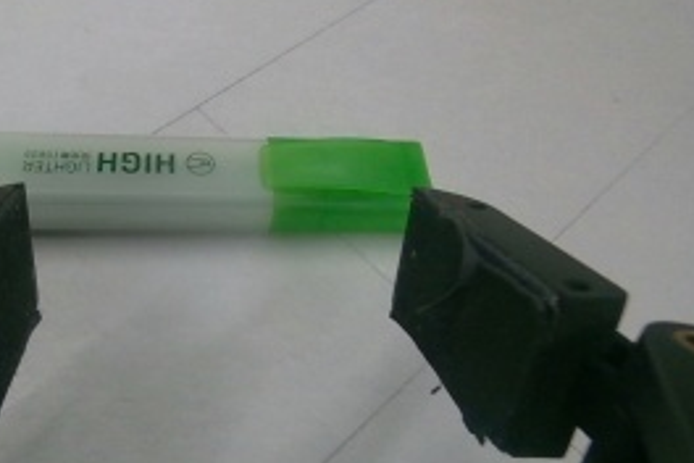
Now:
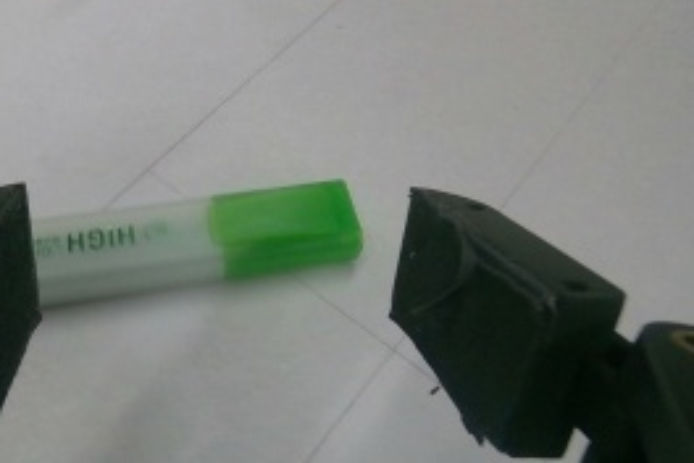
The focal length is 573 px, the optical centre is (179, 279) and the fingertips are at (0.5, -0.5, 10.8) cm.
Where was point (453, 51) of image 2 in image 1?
[551, 33]
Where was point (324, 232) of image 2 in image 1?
[391, 192]
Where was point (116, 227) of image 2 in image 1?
[155, 153]
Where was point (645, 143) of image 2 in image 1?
out of view
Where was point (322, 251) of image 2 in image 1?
[385, 213]
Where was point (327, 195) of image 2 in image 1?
[398, 155]
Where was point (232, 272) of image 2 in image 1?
[280, 222]
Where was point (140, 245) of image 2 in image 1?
[180, 177]
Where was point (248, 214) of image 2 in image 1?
[307, 160]
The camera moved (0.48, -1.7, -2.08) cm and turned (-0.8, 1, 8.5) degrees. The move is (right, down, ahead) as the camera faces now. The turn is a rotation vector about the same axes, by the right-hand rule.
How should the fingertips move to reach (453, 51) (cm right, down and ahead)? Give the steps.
Same point in image 1: (551, 33)
Lens distortion: small
Corrected for the turn = (551, 33) rotated by (0.8, -1, -8.5) degrees = (499, -25)
Parallax in y = -25 - 51 = -76 px
Pixels from centre = -25 - 279 = -304 px
Depth = (focal length * move down - pixels from centre * move ahead) / parallax = (573 * (-1.7) - (-304) * (-2.08)) / (-76) = (-974.1 - 632.32) / (-76) = -1606.42 / (-76) = 21.1 cm
Right of the camera: about 10.3 cm
Down from the camera: about -8.5 cm
Offset = (right, down, depth) - fingertips = (10.3, -8.5, 21.1) - (0.5, -0.5, 10.8) = (9.8, -8.0, 10.3) cm
Between the fingers? no
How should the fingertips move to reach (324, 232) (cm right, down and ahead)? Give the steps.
Same point in image 1: (391, 192)
Lens distortion: small
Corrected for the turn = (391, 192) rotated by (0.8, -1, -8.5) degrees = (365, 155)
Parallax in y = 155 - 232 = -77 px
Pixels from centre = 155 - 279 = -124 px
Depth = (focal length * move down - pixels from centre * move ahead) / parallax = (573 * (-1.7) - (-124) * (-2.08)) / (-77) = (-974.1 - 257.92) / (-77) = -1232.02 / (-77) = 16.0 cm
Right of the camera = (x - centre x) * depth / focal length = (324 - 179) * 16.0 / 573 = 4.0 cm
Down from the camera = (y - centre y) * depth / focal length = (232 - 279) * 16.0 / 573 = -1.3 cm
Offset = (right, down, depth) - fingertips = (4.0, -1.3, 16.0) - (0.5, -0.5, 10.8) = (3.5, -0.8, 5.2) cm
Between the fingers? no
